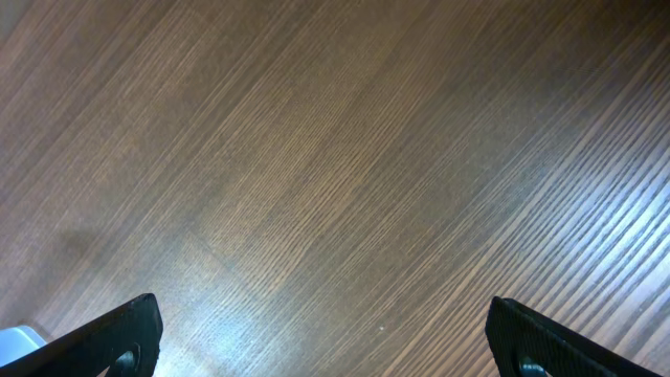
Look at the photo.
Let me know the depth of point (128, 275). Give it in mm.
328
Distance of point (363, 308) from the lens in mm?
302
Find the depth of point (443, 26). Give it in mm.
300
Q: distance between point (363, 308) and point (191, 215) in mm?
183
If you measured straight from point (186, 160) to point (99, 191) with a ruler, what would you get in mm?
96
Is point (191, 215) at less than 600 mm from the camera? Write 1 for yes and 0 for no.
1
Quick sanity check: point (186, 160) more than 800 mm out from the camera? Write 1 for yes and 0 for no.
0
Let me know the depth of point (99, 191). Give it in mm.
333
